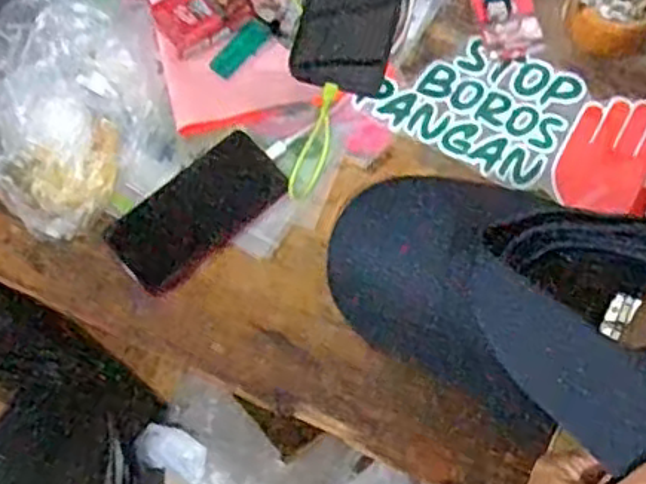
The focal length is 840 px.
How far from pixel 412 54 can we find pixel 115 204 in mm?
304

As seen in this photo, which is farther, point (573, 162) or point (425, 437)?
point (573, 162)

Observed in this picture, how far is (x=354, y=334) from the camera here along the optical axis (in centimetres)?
68.5

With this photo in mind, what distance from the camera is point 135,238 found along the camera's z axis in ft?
2.38

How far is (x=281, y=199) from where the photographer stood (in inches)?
28.58

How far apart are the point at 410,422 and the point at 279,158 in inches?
10.11

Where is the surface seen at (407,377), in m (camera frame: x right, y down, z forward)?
(0.069, 0.110, 0.663)

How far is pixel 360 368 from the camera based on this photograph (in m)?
0.67

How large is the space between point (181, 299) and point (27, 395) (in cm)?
17.6

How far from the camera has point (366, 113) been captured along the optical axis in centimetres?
75.4

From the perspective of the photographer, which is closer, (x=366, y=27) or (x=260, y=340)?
(x=260, y=340)

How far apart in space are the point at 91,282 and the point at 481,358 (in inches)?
13.17

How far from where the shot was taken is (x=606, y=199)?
71.5 cm

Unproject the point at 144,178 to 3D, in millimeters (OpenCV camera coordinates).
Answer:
(-153, -53, 747)

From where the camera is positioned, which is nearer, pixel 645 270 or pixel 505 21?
pixel 645 270

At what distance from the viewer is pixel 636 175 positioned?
72.6 centimetres

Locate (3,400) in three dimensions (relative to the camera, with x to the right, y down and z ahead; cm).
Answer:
(-27.5, 13.9, 73.5)

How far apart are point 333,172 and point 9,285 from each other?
291 mm

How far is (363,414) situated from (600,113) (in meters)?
0.35

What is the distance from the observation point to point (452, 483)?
0.64 metres

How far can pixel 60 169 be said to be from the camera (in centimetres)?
71.4
